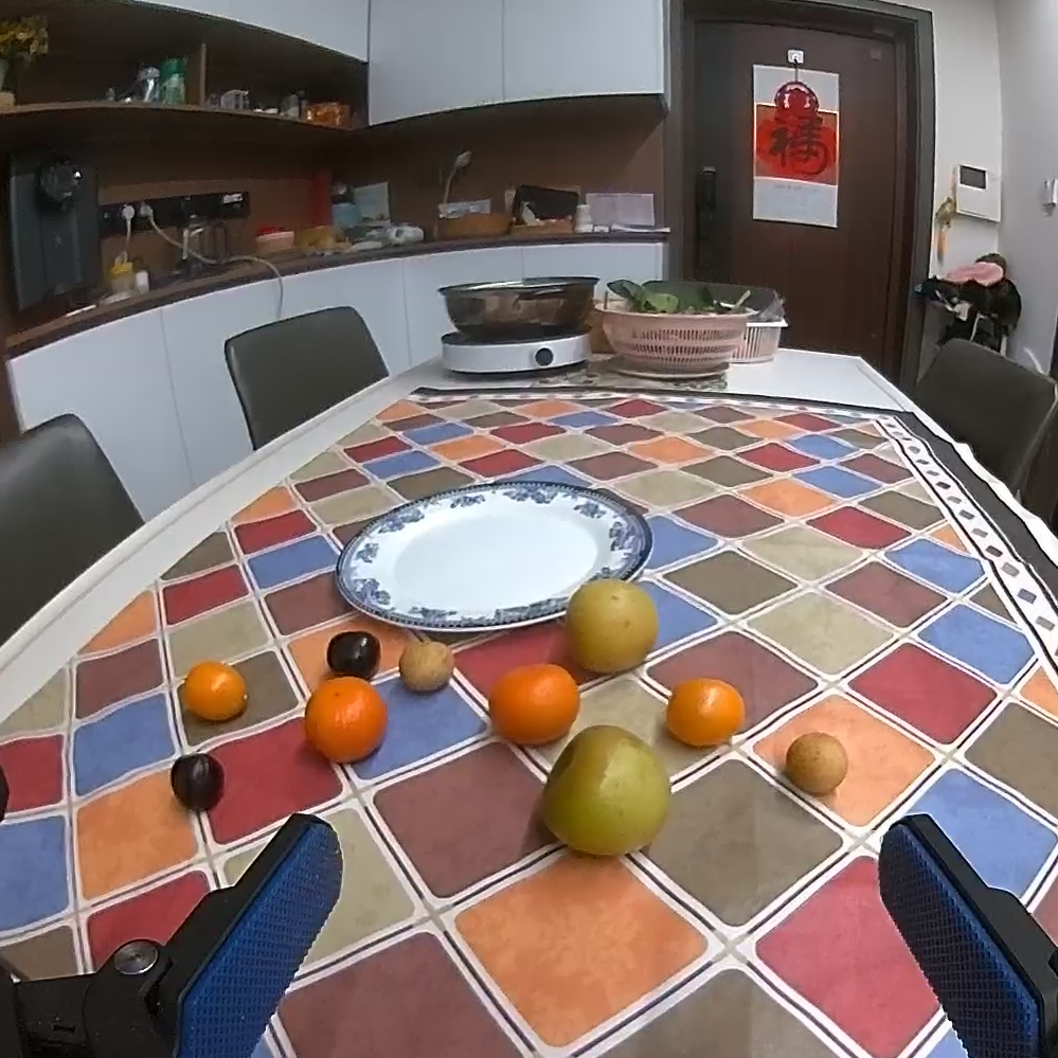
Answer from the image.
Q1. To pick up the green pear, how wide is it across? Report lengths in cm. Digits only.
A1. 4.5

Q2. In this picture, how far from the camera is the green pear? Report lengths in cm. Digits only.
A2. 22.5

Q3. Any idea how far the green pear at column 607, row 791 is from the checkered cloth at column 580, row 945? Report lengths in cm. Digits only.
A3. 5.7

